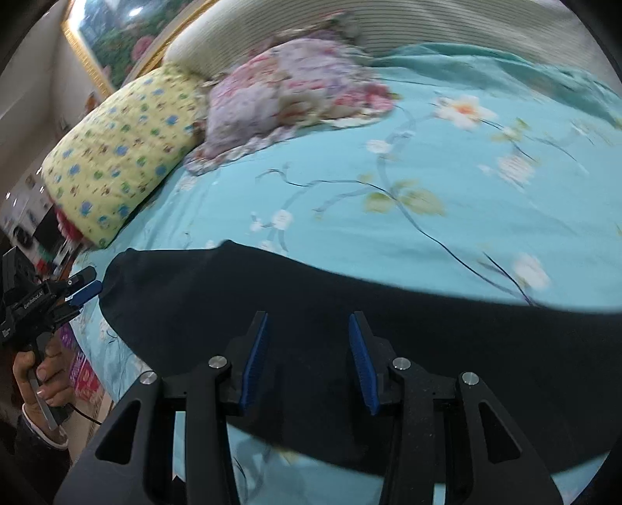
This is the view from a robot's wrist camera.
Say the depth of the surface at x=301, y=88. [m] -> Estimated at 0.36 metres.
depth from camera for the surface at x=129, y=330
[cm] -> 24 centimetres or so.
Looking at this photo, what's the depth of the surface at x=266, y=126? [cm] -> Depth: 41 centimetres.
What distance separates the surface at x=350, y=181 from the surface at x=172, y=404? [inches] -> That's roughly 10 inches.
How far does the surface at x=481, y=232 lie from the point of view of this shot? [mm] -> Its depth is about 163 millimetres.
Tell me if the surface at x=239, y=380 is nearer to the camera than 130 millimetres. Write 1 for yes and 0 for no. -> 1
